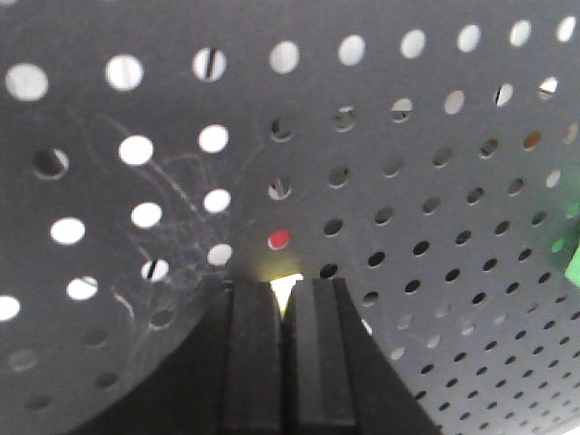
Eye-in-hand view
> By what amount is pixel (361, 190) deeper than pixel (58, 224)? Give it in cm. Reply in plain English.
About 2.8 cm further away.
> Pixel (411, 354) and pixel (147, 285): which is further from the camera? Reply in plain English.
Pixel (411, 354).
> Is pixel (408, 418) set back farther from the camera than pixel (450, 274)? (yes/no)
no
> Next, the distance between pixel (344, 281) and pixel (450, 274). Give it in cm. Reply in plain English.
It's about 6.2 cm.
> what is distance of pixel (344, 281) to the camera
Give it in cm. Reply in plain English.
Around 11.1 cm.
